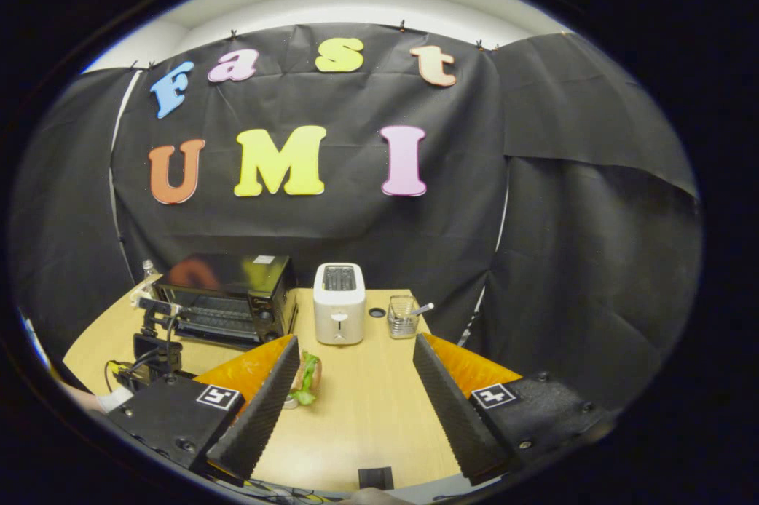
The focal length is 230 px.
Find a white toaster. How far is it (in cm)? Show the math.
Location: (336, 284)
Edge pixels: (314, 303), (364, 303)
Apparent span = 364 - 314 = 50 px
Physical span ≈ 10.7 cm
Depth = focal length · physical span / apparent span = 230 · 10.7 / 50 = 49.2 cm
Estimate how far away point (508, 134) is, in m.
0.650
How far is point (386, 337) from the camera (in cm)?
54.4
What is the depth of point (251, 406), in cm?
6.6
